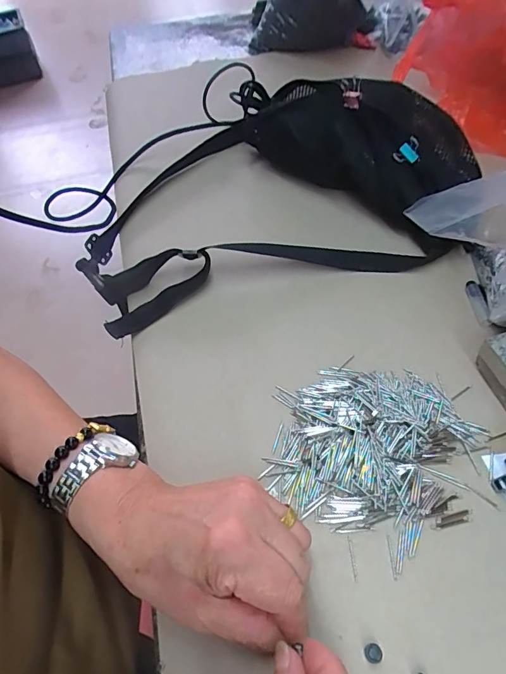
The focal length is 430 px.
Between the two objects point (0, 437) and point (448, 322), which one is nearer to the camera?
point (0, 437)

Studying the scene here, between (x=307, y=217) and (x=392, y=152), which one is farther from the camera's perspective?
(x=307, y=217)

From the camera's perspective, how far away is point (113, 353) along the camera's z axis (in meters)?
1.47

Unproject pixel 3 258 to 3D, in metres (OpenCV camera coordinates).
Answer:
(-0.843, -0.264, 1.449)

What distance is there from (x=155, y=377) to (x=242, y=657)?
0.20m

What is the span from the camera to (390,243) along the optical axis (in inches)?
16.50

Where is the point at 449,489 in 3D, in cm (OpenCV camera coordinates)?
(12.9, 10.0, 28.2)

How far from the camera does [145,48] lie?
2.430 ft

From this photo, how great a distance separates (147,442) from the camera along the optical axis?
1.035ft

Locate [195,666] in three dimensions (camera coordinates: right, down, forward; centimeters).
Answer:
(-3.2, 18.2, 23.6)

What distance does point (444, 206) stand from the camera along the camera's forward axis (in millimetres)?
275

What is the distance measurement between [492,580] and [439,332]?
18.5cm

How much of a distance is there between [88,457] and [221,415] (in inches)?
4.01

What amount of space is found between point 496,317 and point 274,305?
0.595ft

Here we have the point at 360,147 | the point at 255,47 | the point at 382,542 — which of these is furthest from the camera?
the point at 255,47

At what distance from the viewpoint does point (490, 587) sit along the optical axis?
0.817 feet

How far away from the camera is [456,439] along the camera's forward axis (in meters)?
0.30

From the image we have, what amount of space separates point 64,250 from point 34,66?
4.687 ft

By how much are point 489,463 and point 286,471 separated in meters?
0.14

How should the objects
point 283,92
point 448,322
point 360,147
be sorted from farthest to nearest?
point 283,92, point 360,147, point 448,322

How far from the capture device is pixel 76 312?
1.46 meters

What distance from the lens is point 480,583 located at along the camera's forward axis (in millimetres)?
251

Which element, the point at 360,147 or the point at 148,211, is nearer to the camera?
the point at 360,147
